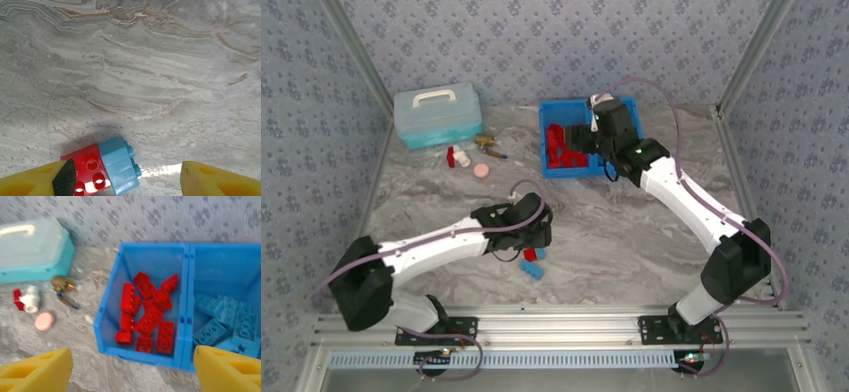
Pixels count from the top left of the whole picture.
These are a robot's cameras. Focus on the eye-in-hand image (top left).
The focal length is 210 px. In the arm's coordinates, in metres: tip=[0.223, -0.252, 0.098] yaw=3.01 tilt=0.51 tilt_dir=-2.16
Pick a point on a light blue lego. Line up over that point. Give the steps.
Light blue lego: pixel (120, 165)
Spot straight below the gripper: (103, 137)
Gap right in the image ≈ 0.009 m
Gap up in the image ≈ -0.015 m
Image right, in the arm's axes = (cos(yaw), sin(yaw)) = (cos(3.01), sin(3.01)) = (-0.991, 0.131)
Image up, in the arm's axes = (-sin(yaw), cos(yaw)) = (-0.131, -0.991)
Move = gap right × image right + gap up × image up = 0.009 × (-0.991, 0.131) + (-0.015) × (-0.131, -0.991) = (-0.007, 0.016) m
Goal = tip + move = (0.223, -0.252) + (-0.007, 0.016) = (0.216, -0.236) m
Distance to move = √((-0.007)² + 0.016²) = 0.017 m
Lined up to begin with (within 0.02 m)? 0.017 < 0.02, so yes
